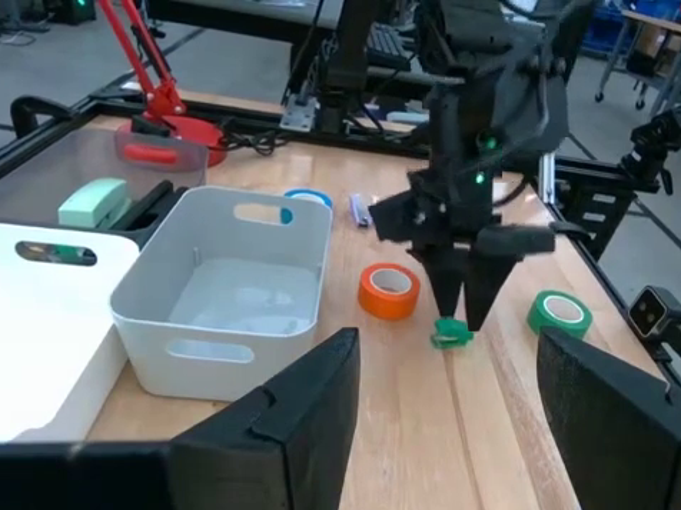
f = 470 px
Prompt: Does the orange-red tape sit on the left-hand side of the gripper in this picture? Reply YES or NO.
Response: YES

Prompt: How much does the wrist need to advance for the fingertips to be even with the orange-red tape?
Response: That'd be 34.3cm.

